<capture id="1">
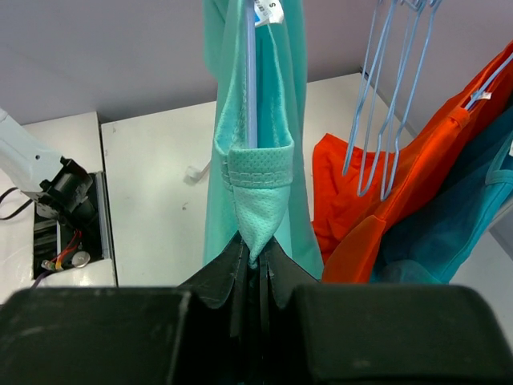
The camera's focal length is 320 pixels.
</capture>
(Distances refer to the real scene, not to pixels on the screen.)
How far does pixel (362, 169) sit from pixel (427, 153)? around 0.328 metres
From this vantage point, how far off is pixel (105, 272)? around 0.545 metres
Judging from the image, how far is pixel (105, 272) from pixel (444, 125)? around 0.548 metres
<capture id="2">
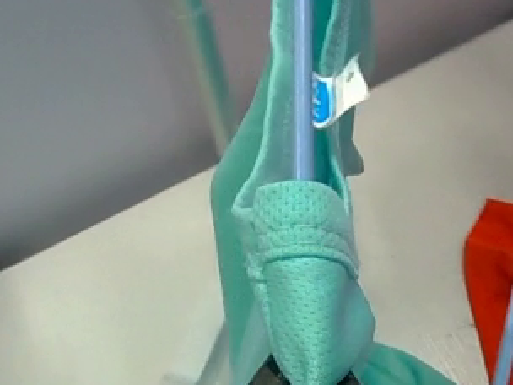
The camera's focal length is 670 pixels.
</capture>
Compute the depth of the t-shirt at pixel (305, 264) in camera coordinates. around 0.112 metres
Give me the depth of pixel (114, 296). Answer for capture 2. around 0.634 metres
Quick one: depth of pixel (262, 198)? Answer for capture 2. around 0.116 metres
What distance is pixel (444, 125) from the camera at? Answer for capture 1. around 0.329 metres
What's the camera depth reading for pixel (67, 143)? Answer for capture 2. around 0.655 metres
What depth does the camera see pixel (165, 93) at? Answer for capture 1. around 0.779 metres
